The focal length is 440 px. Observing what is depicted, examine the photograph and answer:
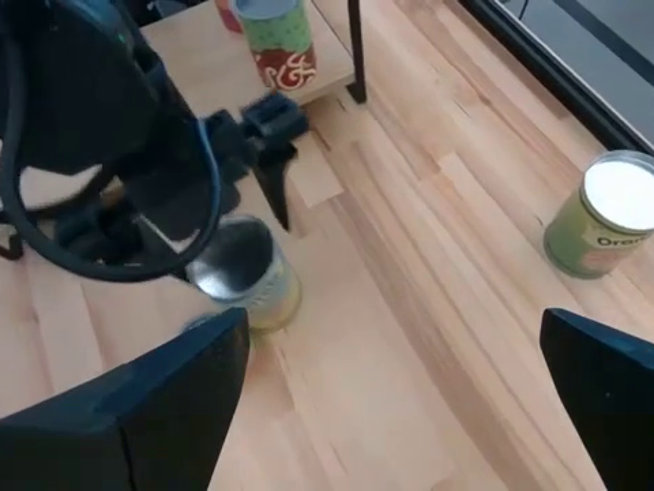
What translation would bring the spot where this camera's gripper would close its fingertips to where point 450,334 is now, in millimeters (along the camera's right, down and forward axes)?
(88, 58, 266)

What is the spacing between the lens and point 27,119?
0.180 meters

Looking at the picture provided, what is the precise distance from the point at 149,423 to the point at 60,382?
0.414 meters

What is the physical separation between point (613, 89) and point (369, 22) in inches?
50.61

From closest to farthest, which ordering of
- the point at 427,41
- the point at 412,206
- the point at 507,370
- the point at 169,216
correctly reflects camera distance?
the point at 169,216 < the point at 507,370 < the point at 412,206 < the point at 427,41

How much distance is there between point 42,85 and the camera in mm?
177

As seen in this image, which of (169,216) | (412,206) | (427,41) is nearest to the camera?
(169,216)

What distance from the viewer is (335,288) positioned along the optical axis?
408 millimetres

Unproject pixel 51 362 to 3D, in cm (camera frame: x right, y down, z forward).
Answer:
(-25.1, 10.6, 41.9)

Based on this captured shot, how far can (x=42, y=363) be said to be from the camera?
0.419 meters

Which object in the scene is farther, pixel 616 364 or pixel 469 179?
pixel 469 179

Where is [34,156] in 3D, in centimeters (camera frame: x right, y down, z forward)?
(-12.0, -3.7, 19.1)

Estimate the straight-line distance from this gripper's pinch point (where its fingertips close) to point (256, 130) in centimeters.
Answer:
21.4

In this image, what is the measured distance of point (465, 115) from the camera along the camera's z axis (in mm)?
469

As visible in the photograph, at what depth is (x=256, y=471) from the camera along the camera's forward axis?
35.3cm

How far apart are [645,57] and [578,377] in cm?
185.8

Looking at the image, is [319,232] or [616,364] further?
[319,232]

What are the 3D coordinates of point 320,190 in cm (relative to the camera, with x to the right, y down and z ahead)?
(-0.5, -5.6, 45.4)

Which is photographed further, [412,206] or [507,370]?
[412,206]

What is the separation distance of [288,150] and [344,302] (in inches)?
6.18

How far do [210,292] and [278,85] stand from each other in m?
0.234

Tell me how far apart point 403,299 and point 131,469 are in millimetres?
345

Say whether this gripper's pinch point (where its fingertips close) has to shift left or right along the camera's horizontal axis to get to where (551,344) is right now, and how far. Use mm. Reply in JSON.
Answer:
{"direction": "right", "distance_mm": 34}

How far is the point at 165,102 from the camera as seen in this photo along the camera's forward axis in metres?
0.212

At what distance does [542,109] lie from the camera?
0.459m

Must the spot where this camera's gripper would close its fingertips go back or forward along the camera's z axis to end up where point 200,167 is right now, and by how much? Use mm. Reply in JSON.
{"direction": "forward", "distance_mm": 128}

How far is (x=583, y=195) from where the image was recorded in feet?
1.027
